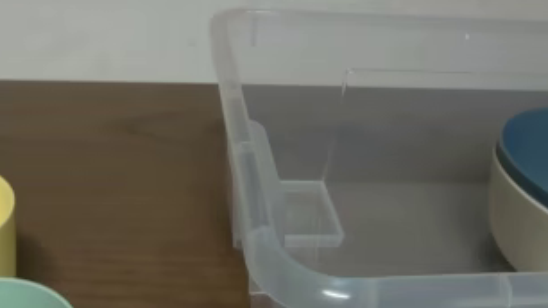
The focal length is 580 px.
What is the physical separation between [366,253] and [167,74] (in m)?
0.30

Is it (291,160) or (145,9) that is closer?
(291,160)

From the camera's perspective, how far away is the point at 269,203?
199 millimetres

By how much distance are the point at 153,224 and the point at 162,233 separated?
0.037 ft

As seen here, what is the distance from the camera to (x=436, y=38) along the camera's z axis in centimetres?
40.2

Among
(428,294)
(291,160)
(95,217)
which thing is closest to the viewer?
(428,294)

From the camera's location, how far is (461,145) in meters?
0.45

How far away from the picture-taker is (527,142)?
1.282 feet

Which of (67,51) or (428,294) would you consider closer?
(428,294)

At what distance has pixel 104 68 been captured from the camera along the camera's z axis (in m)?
0.57

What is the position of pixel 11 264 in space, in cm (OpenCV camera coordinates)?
(-13.9, 5.8, 29.9)

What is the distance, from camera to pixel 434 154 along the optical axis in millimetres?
446

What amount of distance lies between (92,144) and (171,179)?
8.4 centimetres

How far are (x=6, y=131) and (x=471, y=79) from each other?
1.219 feet

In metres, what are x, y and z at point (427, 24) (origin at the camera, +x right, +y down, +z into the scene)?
(0.102, -0.087, 0.397)

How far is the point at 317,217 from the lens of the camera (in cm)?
41.0

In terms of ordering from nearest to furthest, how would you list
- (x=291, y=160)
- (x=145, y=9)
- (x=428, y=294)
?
1. (x=428, y=294)
2. (x=291, y=160)
3. (x=145, y=9)

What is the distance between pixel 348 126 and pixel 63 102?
0.905 ft

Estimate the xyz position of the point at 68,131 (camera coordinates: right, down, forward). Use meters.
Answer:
(-0.176, -0.019, 0.489)

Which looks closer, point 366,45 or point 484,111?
point 366,45

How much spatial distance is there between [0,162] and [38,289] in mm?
242

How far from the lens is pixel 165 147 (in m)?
0.48

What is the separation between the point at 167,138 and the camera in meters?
0.49
